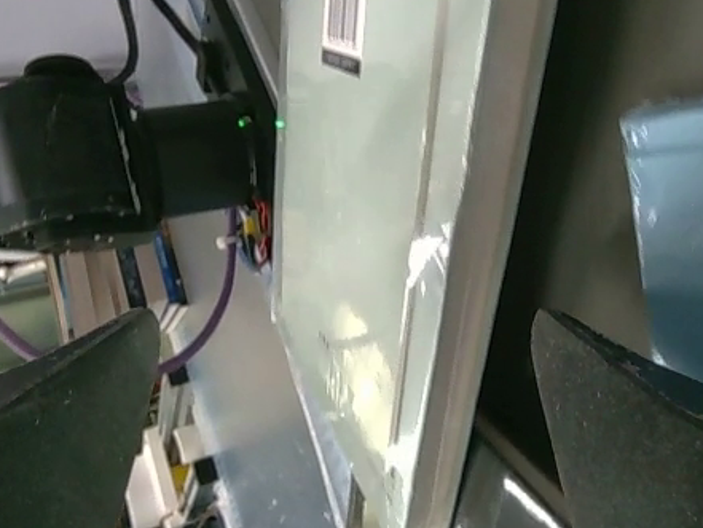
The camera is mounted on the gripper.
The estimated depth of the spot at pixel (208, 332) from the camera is 39 cm.
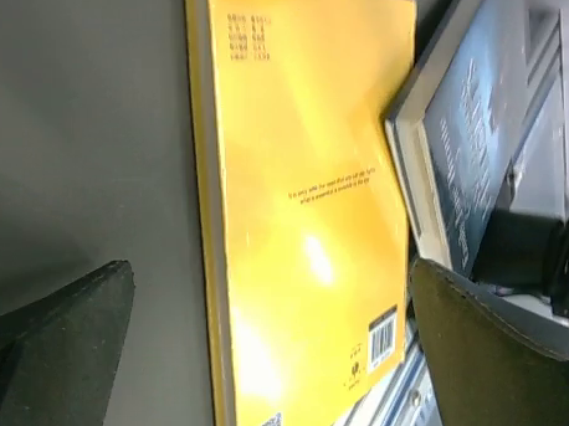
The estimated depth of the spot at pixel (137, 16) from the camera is 15 cm.
